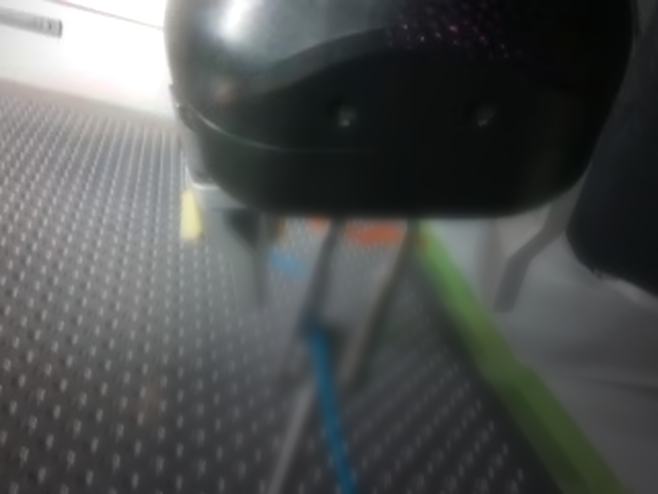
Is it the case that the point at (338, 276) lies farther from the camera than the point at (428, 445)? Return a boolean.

true

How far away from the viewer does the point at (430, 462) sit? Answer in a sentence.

The depth is 35.5 cm.

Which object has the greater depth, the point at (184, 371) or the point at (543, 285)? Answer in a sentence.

It would be the point at (543, 285).

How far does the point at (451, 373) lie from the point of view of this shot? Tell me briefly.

Approximately 44.7 cm.

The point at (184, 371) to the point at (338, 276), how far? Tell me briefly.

Roughly 19.8 cm in a straight line.

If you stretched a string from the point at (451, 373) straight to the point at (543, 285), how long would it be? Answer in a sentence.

I'd say 30.1 cm.

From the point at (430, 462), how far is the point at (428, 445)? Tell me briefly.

1.3 cm

